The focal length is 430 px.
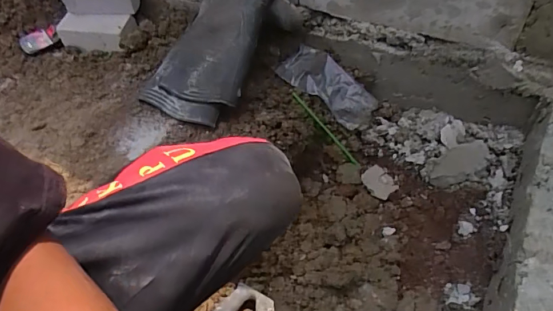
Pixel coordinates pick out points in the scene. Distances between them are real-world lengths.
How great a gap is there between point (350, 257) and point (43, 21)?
1.053m

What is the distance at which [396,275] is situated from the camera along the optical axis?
0.855 meters

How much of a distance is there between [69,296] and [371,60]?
86.9 centimetres

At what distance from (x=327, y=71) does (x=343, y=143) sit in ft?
0.576

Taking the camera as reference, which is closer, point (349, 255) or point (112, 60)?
point (349, 255)

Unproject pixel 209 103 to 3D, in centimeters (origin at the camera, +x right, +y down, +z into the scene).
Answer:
(-14.3, -11.1, 93.4)

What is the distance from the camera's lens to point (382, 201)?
0.974 m

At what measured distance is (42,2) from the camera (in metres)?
1.235

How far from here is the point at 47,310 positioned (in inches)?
11.70

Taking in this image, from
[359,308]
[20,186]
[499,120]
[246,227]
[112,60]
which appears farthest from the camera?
[112,60]

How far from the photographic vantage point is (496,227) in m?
0.835

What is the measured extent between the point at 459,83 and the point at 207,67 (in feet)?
1.837

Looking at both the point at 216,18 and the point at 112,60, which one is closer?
the point at 216,18

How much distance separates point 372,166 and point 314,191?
0.148 m

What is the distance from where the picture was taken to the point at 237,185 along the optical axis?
1.452 ft

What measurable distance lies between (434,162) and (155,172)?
2.200 ft

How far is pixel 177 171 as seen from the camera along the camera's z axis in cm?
45.5

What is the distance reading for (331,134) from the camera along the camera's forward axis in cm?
103.7

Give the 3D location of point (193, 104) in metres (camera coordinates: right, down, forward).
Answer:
(-0.180, -0.110, 0.944)

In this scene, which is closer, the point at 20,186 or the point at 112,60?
the point at 20,186

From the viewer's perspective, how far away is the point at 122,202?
17.23 inches

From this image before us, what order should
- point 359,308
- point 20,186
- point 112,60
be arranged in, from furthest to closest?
point 112,60 → point 359,308 → point 20,186

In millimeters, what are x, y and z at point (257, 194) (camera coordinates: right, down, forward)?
(-19, 39, 441)
